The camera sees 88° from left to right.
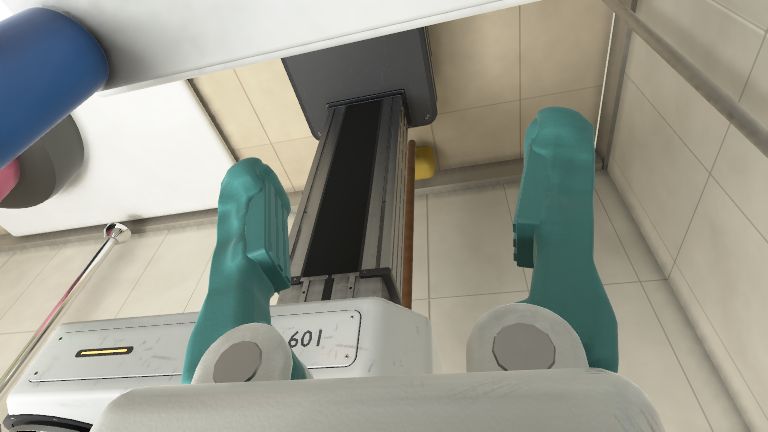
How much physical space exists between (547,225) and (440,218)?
1.427m

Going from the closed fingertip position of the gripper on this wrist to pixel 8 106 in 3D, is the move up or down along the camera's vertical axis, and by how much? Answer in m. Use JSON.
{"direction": "up", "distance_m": 0.063}

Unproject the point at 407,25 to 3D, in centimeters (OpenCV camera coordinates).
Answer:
(2.1, -17.2, 36.3)

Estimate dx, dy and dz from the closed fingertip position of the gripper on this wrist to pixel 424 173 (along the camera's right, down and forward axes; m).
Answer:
(0.149, -0.145, 1.393)

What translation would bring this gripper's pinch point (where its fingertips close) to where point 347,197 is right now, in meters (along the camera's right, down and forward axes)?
(-0.082, -0.024, 0.741)

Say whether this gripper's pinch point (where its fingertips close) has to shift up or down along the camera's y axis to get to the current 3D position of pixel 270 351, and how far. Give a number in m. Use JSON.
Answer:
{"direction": "down", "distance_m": 0.041}

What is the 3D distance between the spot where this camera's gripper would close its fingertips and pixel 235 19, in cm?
31.0

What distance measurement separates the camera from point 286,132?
5.145ft

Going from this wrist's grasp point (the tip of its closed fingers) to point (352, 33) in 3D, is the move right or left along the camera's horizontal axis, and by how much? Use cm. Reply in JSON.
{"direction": "left", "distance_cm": 3.2}

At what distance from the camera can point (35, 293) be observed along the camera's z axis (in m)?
1.747

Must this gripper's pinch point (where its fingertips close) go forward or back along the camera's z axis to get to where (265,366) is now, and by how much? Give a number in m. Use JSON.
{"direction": "back", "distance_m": 0.050}

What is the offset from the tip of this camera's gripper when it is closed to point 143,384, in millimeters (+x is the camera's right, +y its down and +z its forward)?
(-203, 156, 210)

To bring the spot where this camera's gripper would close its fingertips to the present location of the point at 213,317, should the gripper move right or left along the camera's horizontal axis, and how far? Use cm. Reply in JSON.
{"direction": "left", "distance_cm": 4.0}

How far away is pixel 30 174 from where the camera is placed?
4.866ft

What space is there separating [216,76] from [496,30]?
3.172 feet

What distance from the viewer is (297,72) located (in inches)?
44.69

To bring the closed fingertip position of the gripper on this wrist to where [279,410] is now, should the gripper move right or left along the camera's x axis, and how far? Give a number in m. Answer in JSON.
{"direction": "left", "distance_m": 0.017}

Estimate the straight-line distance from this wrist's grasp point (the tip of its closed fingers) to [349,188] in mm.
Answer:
768

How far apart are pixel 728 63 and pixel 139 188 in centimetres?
199.0

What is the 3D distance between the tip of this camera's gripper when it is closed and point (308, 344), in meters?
0.241
